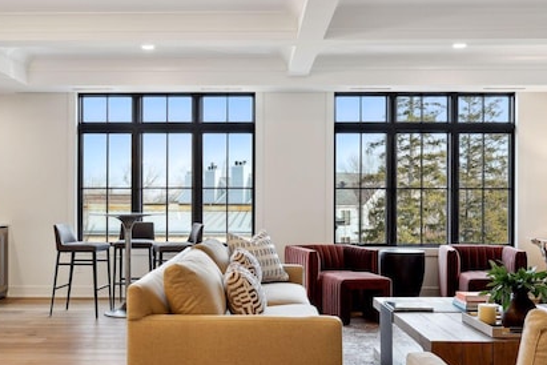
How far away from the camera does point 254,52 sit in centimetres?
643

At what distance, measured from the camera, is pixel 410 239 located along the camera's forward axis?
7334 millimetres

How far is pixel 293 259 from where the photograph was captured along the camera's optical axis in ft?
20.7

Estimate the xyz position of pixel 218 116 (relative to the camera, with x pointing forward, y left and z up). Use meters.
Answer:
(7.30, 0.68, 0.81)

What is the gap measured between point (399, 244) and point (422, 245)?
267 millimetres

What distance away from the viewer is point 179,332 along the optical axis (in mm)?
2622

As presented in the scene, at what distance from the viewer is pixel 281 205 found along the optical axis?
705 centimetres

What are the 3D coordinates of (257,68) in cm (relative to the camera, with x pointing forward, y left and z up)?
(662, 18, 126)

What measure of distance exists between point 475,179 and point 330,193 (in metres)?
1.83

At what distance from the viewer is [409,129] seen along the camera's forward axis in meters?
7.38

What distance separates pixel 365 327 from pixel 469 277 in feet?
4.43

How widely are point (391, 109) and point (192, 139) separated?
2.48 meters

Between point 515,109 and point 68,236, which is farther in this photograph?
point 515,109

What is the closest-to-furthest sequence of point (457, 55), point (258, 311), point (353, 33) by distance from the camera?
point (258, 311) < point (353, 33) < point (457, 55)

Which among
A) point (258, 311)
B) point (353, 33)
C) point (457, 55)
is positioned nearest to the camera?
point (258, 311)

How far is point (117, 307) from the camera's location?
6389 millimetres

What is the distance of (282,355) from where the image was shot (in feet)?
8.65

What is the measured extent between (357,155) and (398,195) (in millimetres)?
703

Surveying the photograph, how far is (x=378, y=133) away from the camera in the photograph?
7.37m

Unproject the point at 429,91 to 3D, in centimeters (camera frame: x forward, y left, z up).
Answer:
(721, -184, 108)

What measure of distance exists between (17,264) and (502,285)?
5.61m

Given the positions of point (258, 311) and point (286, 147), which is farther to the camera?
point (286, 147)

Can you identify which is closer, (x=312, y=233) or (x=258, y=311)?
(x=258, y=311)
